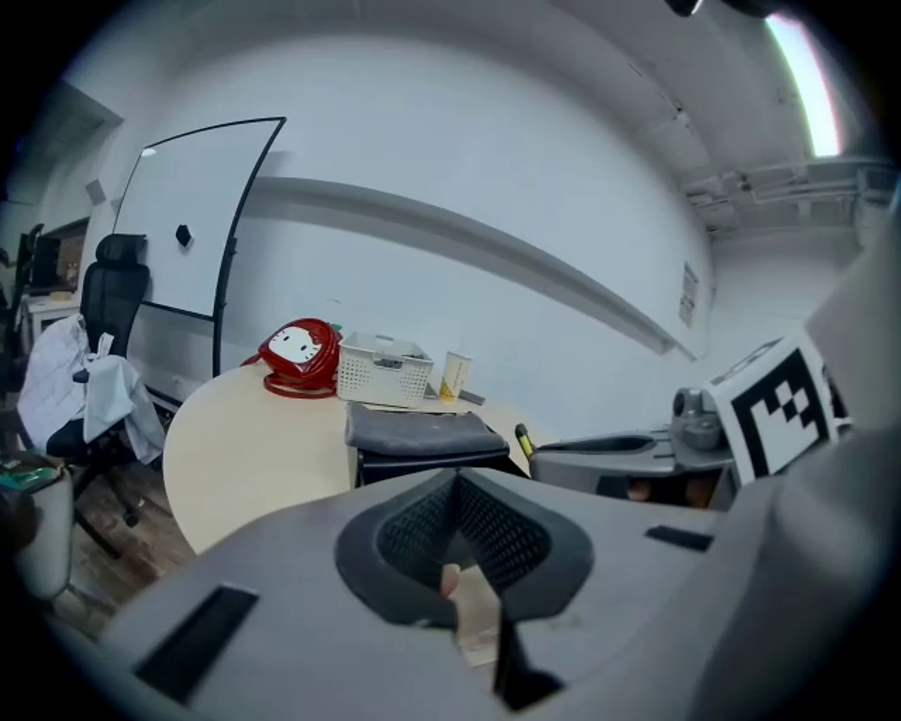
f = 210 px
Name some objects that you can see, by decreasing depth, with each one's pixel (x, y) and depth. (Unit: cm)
1. yellow white cup: [456, 365]; 65.3 cm
2. white plastic basket: [375, 369]; 49.8 cm
3. gray fabric pouch: [385, 433]; 27.1 cm

